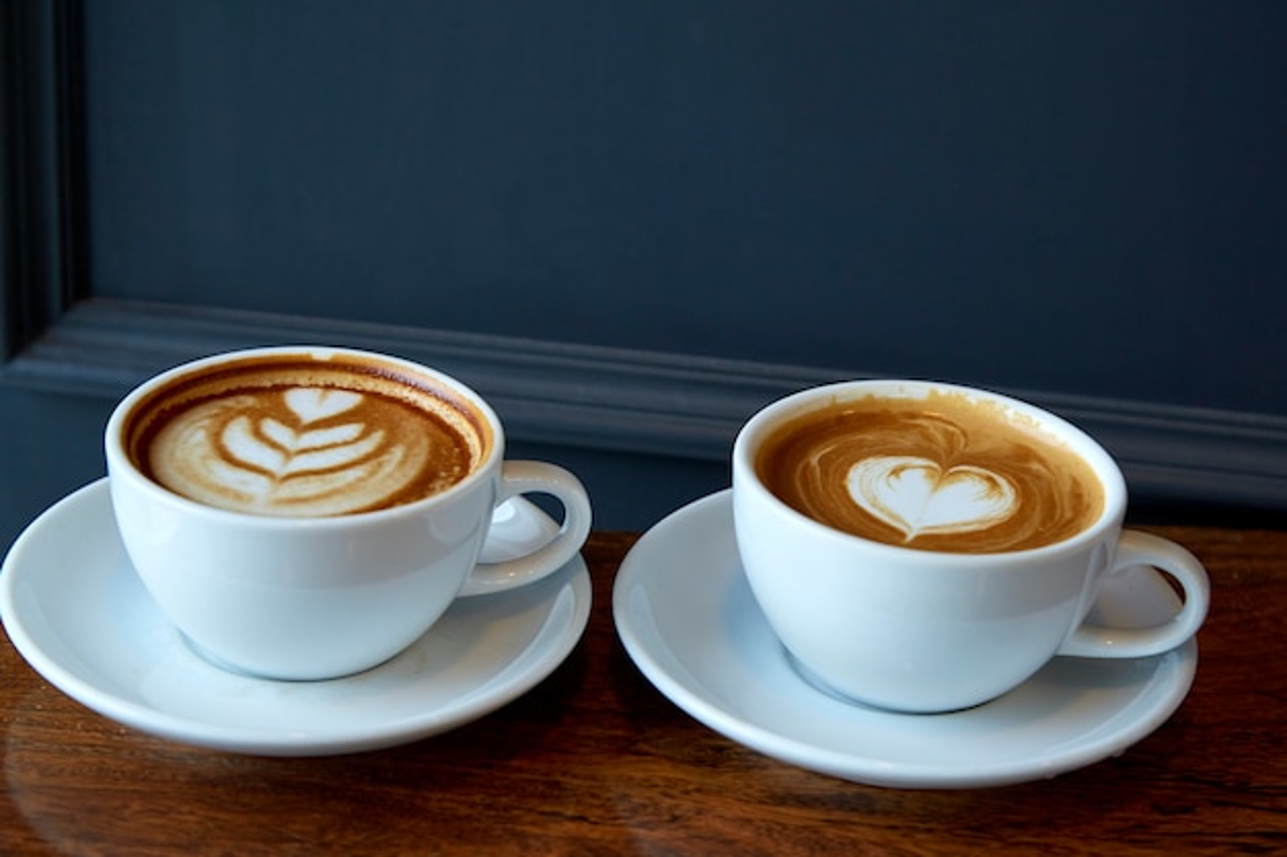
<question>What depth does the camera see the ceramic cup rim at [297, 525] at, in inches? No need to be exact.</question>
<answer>~22 inches</answer>
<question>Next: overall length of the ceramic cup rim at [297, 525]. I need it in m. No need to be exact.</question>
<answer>~0.10 meters</answer>
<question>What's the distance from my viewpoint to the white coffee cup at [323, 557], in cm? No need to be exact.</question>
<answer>~56 centimeters</answer>
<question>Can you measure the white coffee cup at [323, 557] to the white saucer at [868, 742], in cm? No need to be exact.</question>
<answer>~14 centimeters</answer>
